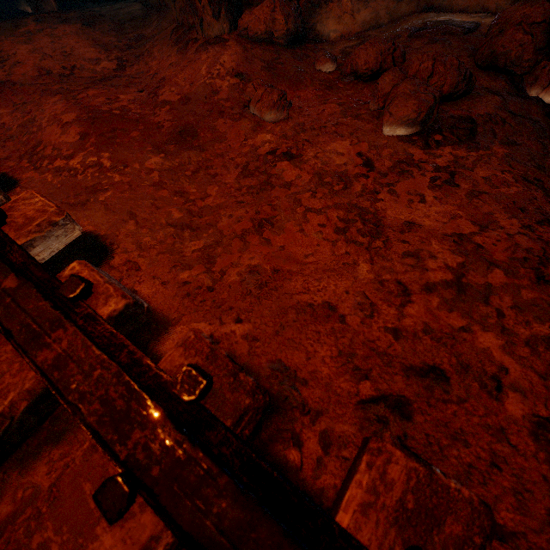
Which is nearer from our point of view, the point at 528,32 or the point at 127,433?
the point at 127,433

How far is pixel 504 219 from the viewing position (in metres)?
0.91

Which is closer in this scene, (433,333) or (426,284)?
(433,333)

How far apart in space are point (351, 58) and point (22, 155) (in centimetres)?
187

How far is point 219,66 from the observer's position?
63.8 inches

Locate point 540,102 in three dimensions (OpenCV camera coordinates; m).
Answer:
(1.22, -0.79, 1.27)

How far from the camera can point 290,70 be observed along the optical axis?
5.27 feet

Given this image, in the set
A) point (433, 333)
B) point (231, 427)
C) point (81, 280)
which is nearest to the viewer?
point (231, 427)

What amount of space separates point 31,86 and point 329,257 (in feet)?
8.55

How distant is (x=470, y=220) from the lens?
0.94 metres

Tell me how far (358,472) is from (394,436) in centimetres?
13

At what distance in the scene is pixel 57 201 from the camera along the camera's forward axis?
1.25 meters

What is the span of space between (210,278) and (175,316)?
162 mm

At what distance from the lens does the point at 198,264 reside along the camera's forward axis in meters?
0.93

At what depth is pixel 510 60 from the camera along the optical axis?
4.08 feet

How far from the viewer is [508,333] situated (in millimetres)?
659

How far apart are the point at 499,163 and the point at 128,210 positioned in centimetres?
149

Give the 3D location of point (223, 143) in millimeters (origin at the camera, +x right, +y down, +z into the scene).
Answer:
(-259, -653, 1370)

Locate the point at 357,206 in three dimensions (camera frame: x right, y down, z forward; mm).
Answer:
(303, -252, 1016)

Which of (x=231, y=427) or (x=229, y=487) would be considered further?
(x=231, y=427)

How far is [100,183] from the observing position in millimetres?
1270

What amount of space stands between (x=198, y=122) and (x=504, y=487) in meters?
1.75

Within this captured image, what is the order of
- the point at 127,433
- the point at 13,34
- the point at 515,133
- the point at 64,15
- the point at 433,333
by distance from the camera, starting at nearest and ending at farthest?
the point at 127,433, the point at 433,333, the point at 515,133, the point at 13,34, the point at 64,15
